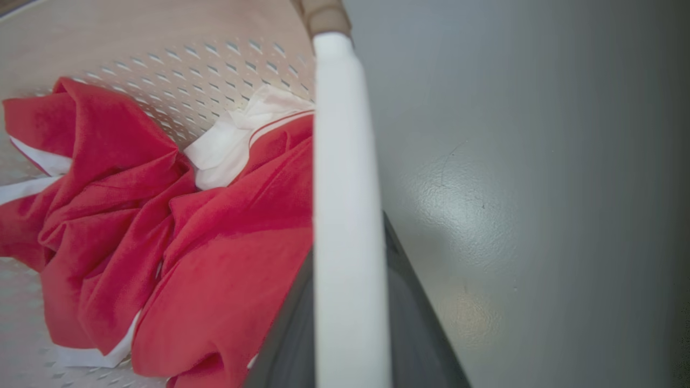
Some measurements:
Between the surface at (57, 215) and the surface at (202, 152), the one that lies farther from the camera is the surface at (202, 152).
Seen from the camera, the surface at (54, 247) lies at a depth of 16.2 centimetres.
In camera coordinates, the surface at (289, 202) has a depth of 17.0 centimetres.
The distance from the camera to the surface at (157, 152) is 19.0 centimetres.
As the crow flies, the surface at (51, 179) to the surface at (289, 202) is 16.8 centimetres.
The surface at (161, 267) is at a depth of 19.3 centimetres.
